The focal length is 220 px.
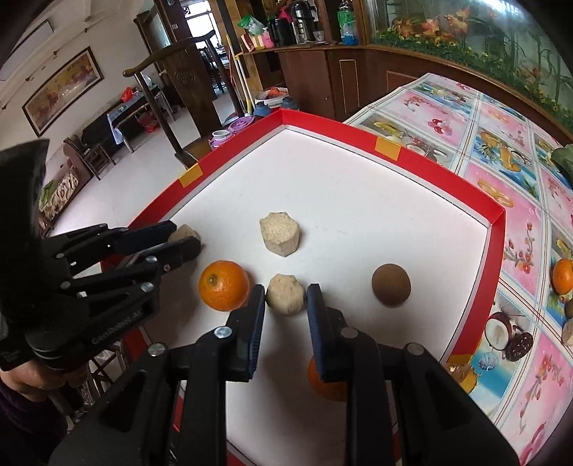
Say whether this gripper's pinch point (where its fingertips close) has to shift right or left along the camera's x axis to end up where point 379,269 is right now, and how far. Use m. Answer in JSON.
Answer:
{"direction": "right", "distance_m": 0.055}

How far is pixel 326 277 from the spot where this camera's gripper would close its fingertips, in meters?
0.030

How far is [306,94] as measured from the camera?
4.345ft

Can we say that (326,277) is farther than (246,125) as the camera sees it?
No

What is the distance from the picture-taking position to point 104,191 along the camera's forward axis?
2.103m

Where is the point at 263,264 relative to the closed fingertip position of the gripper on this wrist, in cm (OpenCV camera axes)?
(-1.6, -1.7, 2.4)

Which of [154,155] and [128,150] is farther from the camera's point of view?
[128,150]

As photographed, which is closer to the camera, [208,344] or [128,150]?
[208,344]

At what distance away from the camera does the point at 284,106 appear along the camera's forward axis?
1.374m

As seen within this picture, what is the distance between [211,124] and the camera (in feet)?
2.982

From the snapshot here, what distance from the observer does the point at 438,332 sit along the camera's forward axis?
10.5 centimetres

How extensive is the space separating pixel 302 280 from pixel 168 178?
2.006 metres

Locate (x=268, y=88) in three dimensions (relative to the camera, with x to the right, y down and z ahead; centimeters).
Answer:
(-14.1, -132.8, 165.8)

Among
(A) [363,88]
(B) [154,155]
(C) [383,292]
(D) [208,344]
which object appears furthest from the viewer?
(B) [154,155]

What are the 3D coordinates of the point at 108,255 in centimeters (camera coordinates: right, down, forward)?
(-14.0, 1.5, 13.4)

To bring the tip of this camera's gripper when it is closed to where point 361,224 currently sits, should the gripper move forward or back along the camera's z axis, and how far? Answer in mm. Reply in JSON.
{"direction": "forward", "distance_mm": 28}

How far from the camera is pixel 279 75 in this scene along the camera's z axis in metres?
1.637

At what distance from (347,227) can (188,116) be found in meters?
3.466

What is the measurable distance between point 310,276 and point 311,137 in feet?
0.540

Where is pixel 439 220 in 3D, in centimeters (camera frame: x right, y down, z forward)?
(12.6, -1.3, 14.6)

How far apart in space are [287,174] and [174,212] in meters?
0.117

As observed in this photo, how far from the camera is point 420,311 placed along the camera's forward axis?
115mm

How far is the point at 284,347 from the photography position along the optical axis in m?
0.120

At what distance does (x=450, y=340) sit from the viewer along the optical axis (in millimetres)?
99

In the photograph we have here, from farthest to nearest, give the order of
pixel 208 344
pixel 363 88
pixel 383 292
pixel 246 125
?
pixel 363 88 > pixel 246 125 > pixel 383 292 > pixel 208 344

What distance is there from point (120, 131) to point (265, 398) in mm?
3616

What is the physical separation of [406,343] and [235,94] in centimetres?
113.8
